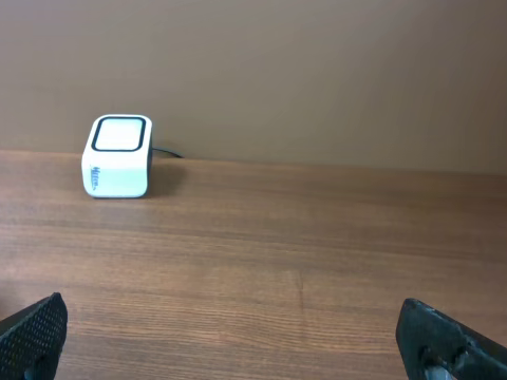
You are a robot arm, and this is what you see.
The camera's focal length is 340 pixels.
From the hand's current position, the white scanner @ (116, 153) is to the left.
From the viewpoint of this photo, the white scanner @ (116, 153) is 0.479 m away.
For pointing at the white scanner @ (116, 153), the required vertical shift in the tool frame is down.
